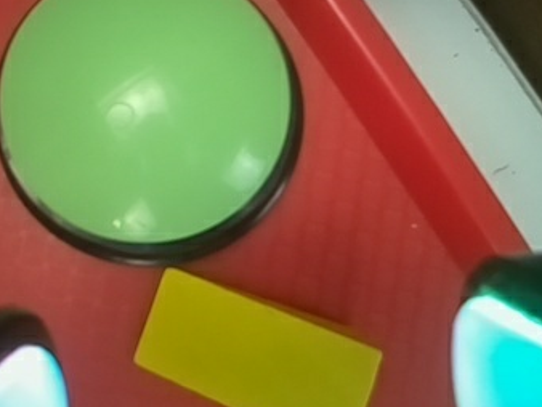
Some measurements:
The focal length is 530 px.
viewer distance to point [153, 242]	4.9 inches.
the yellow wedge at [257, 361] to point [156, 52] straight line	3.3 inches.
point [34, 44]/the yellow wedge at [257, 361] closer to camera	Point [34, 44].
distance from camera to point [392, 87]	5.9 inches.
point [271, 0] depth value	6.2 inches.
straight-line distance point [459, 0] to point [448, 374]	4.9 inches.
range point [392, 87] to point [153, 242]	3.1 inches.
